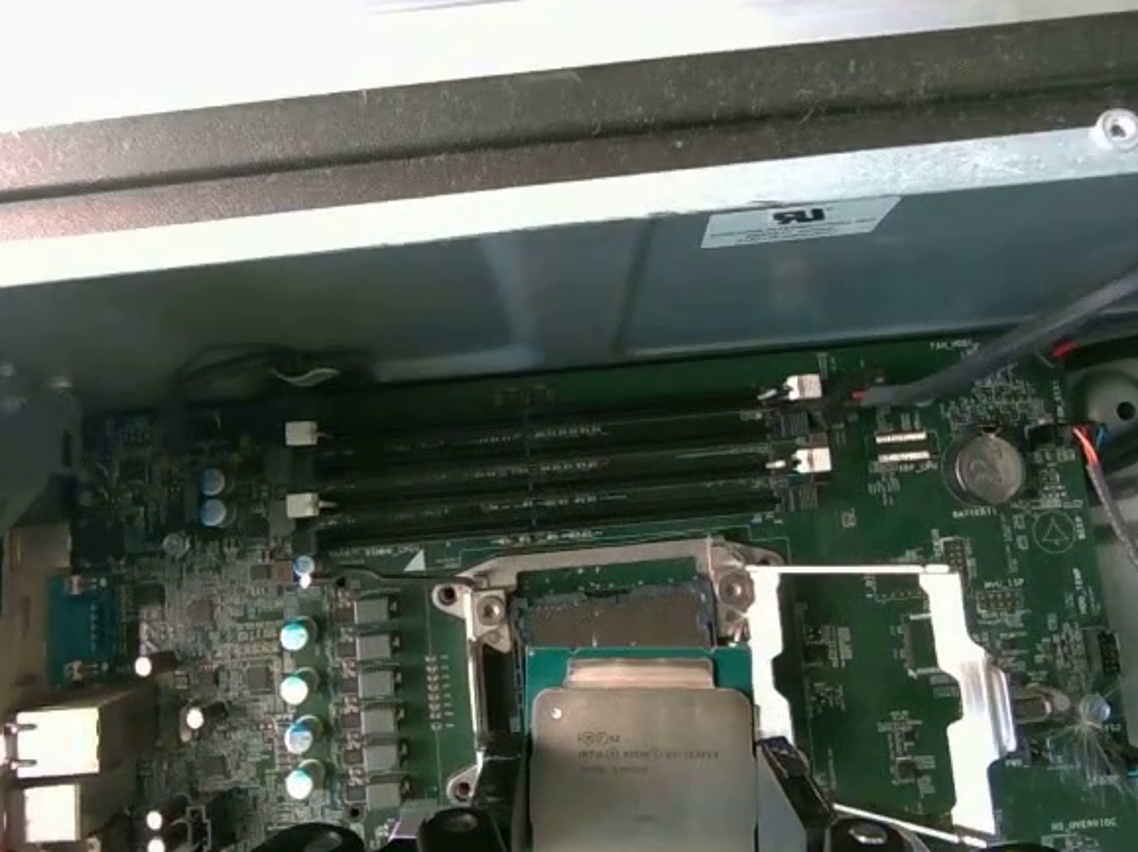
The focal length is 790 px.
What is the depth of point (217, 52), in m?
0.271
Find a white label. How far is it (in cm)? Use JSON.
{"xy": [798, 221], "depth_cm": 12.9}
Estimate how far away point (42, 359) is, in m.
0.170
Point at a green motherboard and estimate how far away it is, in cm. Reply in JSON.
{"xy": [211, 620], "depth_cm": 23.2}
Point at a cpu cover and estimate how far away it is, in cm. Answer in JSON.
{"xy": [973, 707], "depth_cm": 17.0}
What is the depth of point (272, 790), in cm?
22.5
